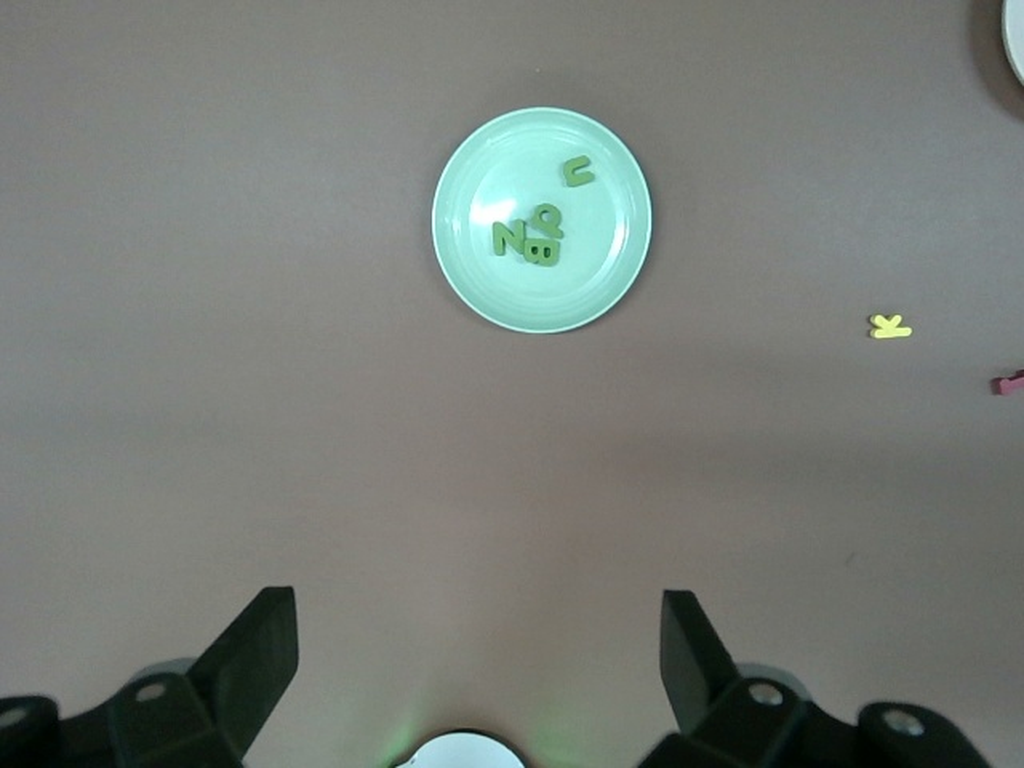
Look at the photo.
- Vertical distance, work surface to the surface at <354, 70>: 0 inches
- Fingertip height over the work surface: 18 inches
